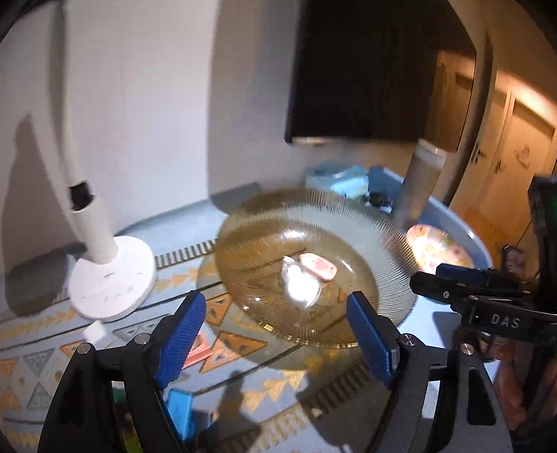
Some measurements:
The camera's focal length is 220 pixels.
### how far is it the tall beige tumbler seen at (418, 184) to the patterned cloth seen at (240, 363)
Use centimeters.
The patterned cloth seen at (240, 363) lies at a distance from the tall beige tumbler seen at (418, 184) of about 42.9 cm.

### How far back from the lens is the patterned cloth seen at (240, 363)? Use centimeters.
Seen from the camera, the patterned cloth seen at (240, 363) lies at a depth of 20.9 cm.

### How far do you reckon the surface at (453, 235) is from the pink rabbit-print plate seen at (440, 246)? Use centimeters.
The surface at (453, 235) and the pink rabbit-print plate seen at (440, 246) are 4.1 cm apart.

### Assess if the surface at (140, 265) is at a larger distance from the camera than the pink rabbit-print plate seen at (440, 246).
no

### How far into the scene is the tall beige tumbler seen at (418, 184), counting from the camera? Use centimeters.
The depth at the tall beige tumbler seen at (418, 184) is 37.6 cm.

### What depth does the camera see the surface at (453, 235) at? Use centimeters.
The surface at (453, 235) is at a depth of 38.5 cm.

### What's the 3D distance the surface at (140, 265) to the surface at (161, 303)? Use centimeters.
The 3D distance between the surface at (140, 265) and the surface at (161, 303) comes to 6.7 cm.

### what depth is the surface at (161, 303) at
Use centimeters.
The estimated depth of the surface at (161, 303) from the camera is 25.2 cm.

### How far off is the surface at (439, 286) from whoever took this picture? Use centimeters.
From the look of it, the surface at (439, 286) is 13.3 cm from the camera.

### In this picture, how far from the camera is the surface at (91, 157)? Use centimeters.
The range from the camera to the surface at (91, 157) is 23.4 cm.

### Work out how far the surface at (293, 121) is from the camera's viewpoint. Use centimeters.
The distance between the lens and the surface at (293, 121) is 28.7 cm.

